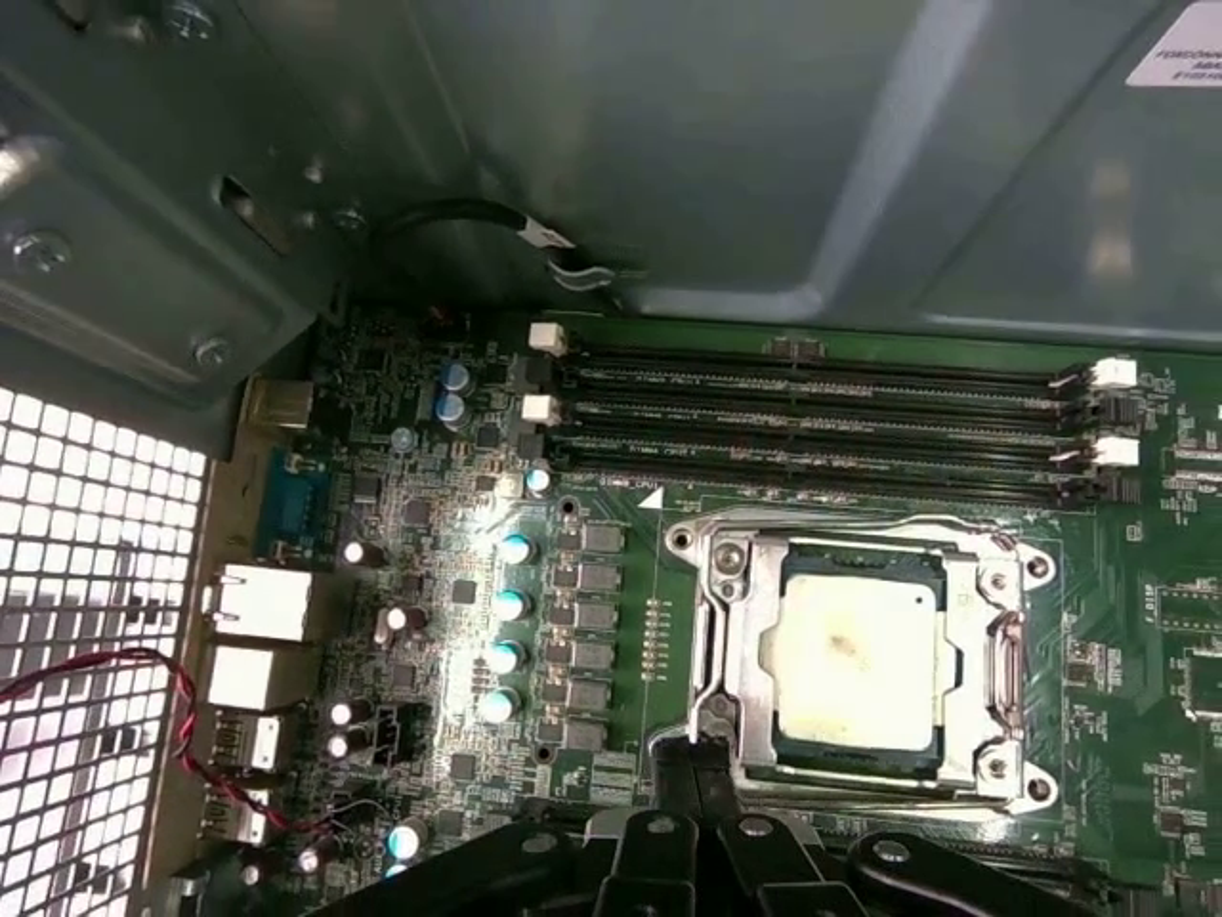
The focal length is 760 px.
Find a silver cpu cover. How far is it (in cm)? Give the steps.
Location: (860, 648)
Edge pixels: (694, 662), (1022, 662)
Apparent span = 1022 - 694 = 328 px
Physical span ≈ 8.3 cm
Depth = focal length · physical span / apparent span = 760 · 8.3 / 328 = 19.2 cm
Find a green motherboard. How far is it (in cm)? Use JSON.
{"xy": [430, 478], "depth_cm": 21.7}
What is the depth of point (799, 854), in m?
0.099
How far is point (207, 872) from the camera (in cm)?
18.4
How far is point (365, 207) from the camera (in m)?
0.170
